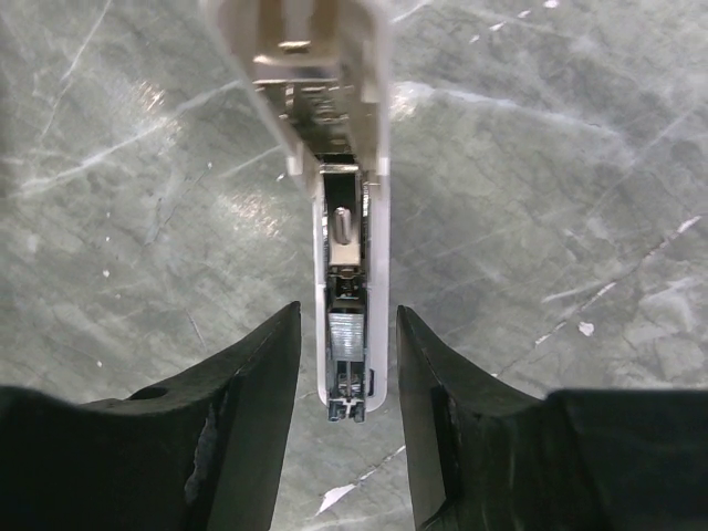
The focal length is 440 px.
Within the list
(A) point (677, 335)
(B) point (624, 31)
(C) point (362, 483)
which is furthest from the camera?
(C) point (362, 483)

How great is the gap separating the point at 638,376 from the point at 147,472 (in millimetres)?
200

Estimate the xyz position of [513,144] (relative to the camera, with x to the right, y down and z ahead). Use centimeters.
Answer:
(5.9, -4.6, 16.9)

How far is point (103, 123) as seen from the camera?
0.577 ft

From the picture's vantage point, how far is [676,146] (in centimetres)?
16.6

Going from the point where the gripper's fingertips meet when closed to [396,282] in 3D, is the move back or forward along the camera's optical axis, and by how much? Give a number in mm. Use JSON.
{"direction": "forward", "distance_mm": 34}

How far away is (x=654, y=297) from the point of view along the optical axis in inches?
7.06

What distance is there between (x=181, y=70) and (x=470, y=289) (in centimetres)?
14.6

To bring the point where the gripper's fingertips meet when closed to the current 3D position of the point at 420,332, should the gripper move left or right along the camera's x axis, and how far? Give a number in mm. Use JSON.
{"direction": "right", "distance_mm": 21}

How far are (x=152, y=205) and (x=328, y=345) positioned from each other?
0.10m

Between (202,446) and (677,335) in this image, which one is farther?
(677,335)

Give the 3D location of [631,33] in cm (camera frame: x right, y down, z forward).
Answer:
(9.9, -8.4, 15.8)

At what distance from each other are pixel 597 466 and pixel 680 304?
188mm

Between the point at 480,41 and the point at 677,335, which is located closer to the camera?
the point at 480,41

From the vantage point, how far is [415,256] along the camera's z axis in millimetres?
181

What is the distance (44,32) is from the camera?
0.17m

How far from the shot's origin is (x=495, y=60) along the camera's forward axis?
0.16 m

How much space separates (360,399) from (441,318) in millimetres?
48

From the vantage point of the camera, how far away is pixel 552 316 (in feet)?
0.60

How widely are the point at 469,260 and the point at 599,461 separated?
5.99 inches

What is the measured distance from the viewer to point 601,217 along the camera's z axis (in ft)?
0.57

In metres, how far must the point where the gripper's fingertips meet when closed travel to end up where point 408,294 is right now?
0.04

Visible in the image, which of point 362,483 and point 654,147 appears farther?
point 362,483

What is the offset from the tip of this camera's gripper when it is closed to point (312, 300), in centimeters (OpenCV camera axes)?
(-1.6, -0.3, 3.9)

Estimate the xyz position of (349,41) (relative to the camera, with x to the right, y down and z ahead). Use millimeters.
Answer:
(-2, -36, 70)

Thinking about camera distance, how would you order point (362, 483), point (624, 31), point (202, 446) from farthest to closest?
point (362, 483), point (624, 31), point (202, 446)

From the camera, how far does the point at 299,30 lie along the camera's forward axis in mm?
66
